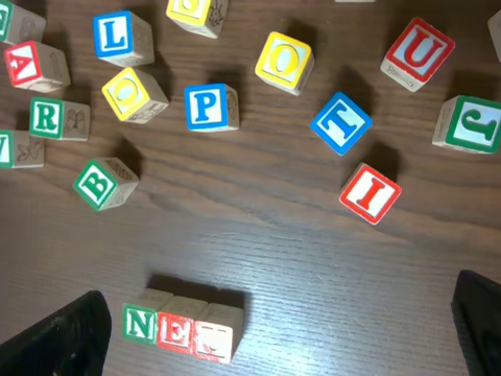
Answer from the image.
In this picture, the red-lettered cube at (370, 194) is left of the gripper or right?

right

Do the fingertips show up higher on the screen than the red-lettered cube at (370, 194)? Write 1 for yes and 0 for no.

0

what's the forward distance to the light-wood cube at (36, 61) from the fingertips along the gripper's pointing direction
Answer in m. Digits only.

0.200

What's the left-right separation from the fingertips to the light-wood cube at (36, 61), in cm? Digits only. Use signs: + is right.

-18.0

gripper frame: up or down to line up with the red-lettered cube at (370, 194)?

down

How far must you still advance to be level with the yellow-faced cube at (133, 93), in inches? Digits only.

6.9

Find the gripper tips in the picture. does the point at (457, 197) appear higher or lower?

higher

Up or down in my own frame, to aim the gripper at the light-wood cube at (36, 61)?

up

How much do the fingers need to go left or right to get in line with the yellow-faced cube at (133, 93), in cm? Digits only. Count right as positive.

-10.0

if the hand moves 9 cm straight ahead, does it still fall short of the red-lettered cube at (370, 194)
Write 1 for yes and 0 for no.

1

